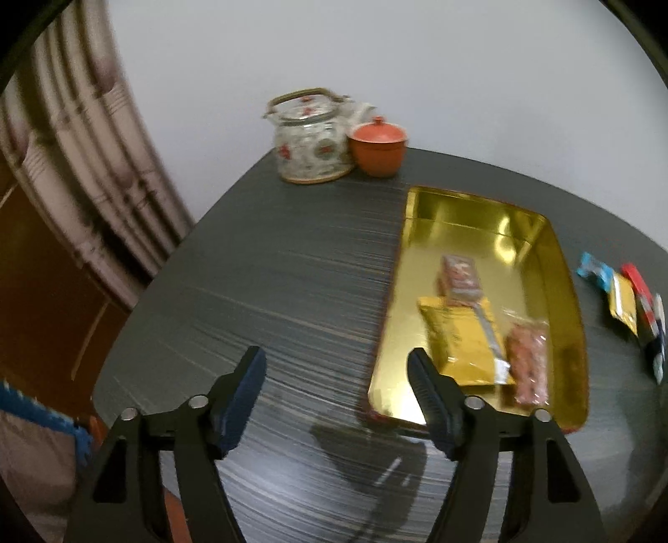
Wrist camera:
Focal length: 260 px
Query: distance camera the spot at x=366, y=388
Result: 19.4 cm
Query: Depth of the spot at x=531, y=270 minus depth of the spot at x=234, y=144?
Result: -31.9 cm
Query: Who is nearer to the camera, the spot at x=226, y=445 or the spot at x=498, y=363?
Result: The spot at x=226, y=445
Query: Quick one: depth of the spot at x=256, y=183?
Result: 40.6 cm
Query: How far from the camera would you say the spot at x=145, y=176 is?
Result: 64.3 cm
